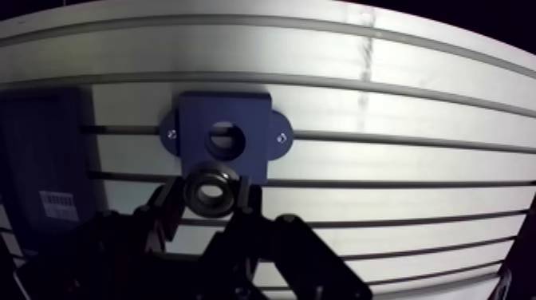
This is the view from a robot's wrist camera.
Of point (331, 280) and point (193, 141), point (331, 280) is higher.
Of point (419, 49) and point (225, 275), point (225, 275) is higher.
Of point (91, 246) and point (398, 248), point (398, 248) is lower.
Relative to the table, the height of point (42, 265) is 19.1 cm.
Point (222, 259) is 18.6 cm above the table.
